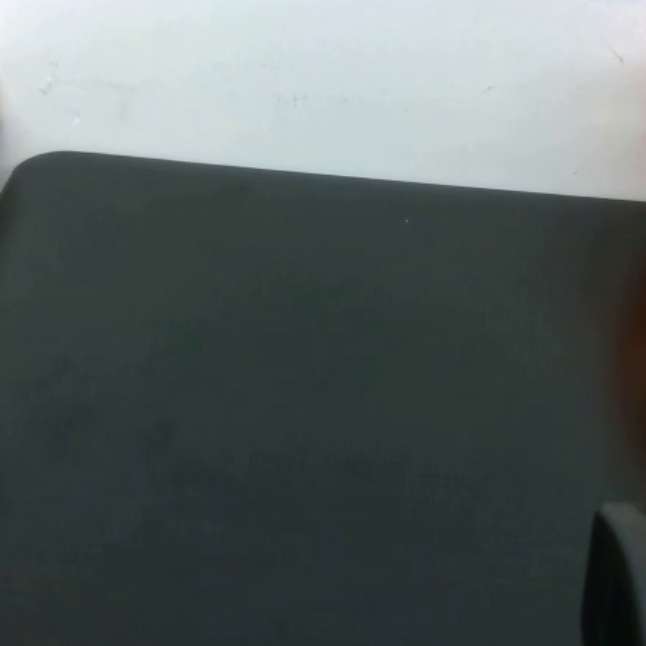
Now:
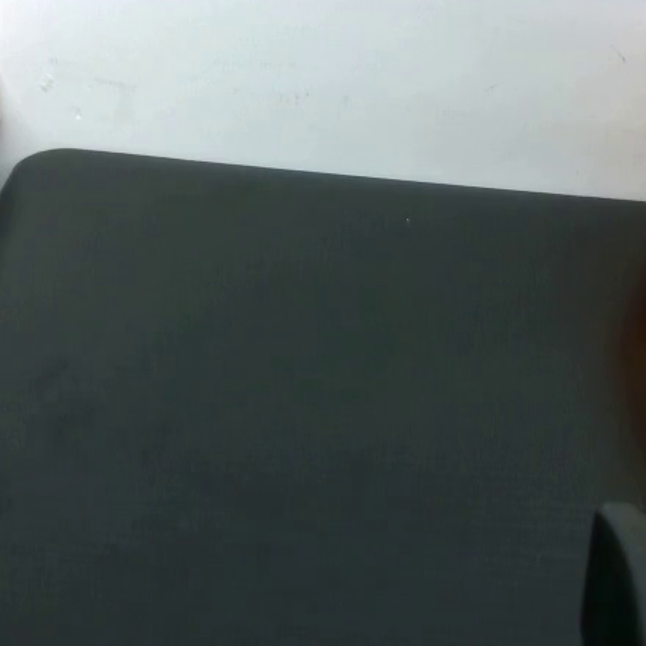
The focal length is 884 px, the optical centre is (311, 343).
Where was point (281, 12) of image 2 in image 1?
[279, 14]
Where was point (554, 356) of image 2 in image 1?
[552, 355]
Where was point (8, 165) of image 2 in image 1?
[7, 167]
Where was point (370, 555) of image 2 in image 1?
[370, 555]
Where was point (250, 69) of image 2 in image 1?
[249, 71]
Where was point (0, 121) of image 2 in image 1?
[0, 123]
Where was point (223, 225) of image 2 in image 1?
[223, 226]
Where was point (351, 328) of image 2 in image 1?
[350, 328]
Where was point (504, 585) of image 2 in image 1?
[503, 584]
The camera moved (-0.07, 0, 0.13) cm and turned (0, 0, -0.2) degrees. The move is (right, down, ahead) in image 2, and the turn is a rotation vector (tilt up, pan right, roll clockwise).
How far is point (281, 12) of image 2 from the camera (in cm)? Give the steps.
Match in image 1: (279, 14)
Lens distortion: small
With the camera's turn undone = (279, 14) rotated by (0, 0, 0.2) degrees = (280, 14)
Disparity in y = 14 - 12 = 2 px, too small to triangulate
Estimated depth ~ 50.2 cm
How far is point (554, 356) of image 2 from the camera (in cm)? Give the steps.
Match in image 1: (552, 355)
Lens distortion: small
With the camera's turn undone = (552, 355) rotated by (0, 0, 0.2) degrees = (552, 356)
Disparity in x = 552 - 554 = -2 px, too small to triangulate
Estimated depth ~ 43.8 cm
